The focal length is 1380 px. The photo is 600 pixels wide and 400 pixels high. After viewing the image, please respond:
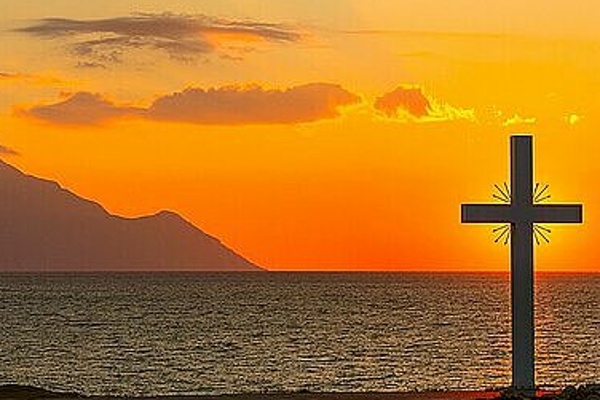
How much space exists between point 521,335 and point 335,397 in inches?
138

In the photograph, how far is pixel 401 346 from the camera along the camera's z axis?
253ft

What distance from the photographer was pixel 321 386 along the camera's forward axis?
5394 cm

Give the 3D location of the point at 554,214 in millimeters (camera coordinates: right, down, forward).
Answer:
(4619, 261, 24990)

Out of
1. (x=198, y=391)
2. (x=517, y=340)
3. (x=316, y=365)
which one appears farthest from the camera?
(x=316, y=365)

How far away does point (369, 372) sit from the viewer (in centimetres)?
6099

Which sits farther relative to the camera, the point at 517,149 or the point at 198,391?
the point at 198,391

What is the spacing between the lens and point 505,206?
81.5 ft

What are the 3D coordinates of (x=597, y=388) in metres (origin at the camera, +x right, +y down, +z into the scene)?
(5.04, 3.19, 23.39)

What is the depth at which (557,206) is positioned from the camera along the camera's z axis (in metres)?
25.0

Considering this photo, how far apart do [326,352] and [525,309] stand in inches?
1903

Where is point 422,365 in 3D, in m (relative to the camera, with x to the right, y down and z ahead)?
(5.69, 7.72, 64.41)

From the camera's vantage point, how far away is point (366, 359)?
224 feet

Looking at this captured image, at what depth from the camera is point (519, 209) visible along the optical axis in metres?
24.8

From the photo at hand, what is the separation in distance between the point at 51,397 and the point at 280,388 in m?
27.1

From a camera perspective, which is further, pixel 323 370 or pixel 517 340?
pixel 323 370

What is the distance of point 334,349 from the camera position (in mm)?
74467

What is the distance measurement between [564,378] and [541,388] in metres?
33.2

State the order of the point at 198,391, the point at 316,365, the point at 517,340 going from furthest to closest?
the point at 316,365, the point at 198,391, the point at 517,340

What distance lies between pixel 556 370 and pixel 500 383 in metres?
7.88

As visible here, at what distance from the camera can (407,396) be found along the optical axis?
25.1 meters

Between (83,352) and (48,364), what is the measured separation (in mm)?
4046

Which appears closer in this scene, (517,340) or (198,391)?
(517,340)
